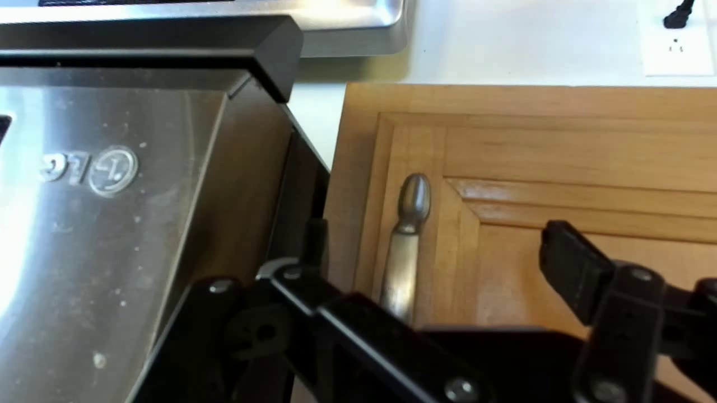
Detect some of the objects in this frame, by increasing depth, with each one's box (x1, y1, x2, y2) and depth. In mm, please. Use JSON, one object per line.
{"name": "stainless steel appliance", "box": [0, 17, 328, 403], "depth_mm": 140}
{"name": "wooden cabinet door", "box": [326, 85, 717, 337], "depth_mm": 184}
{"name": "white electrical outlet", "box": [638, 0, 714, 76], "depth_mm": 537}
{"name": "black power plug", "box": [663, 0, 694, 29], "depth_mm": 543}

